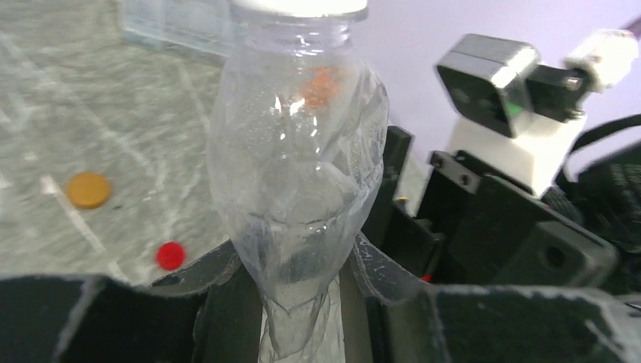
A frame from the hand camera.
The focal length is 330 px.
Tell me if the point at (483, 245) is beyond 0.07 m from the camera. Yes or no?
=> Yes
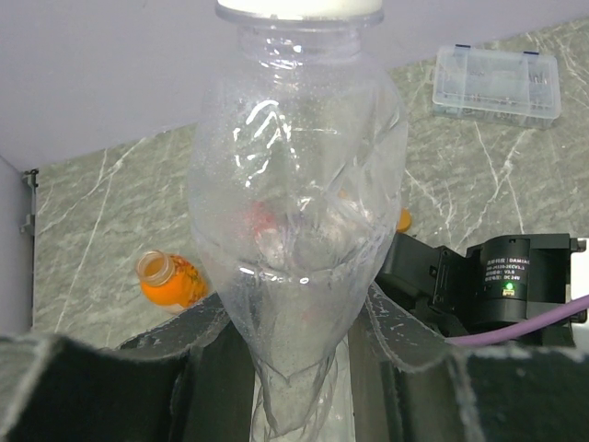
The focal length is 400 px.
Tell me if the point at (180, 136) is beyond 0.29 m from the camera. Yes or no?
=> Yes
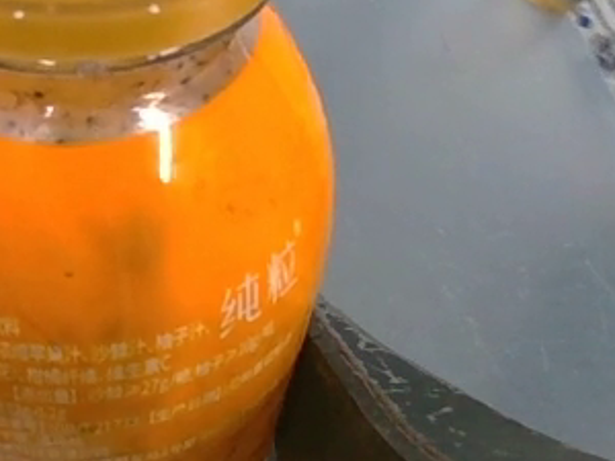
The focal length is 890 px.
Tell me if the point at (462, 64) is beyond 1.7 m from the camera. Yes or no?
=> No
